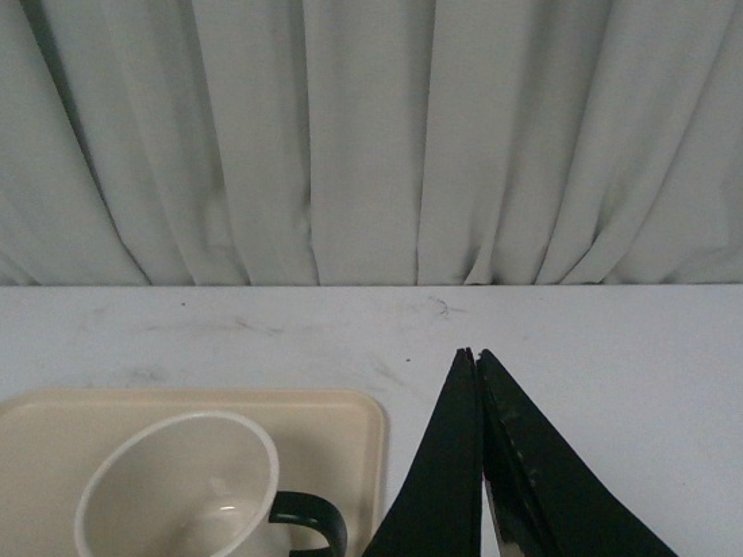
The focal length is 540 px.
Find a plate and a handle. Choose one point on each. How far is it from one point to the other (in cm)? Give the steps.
Plate: at (57, 427), depth ≈ 40.7 cm
Handle: at (310, 521), depth ≈ 26.7 cm
Offset in the image plane ≈ 21.9 cm
Depth offset = 40.7 − 26.7 = 14.0 cm
Total distance = √(offset in the image plane² + depth offset²) = √(21.9² + 14.0²) = 26.0 cm
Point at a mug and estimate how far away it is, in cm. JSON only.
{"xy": [178, 496], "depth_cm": 32.6}
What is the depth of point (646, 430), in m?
0.406
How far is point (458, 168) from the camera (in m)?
0.450
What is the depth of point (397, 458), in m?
0.383
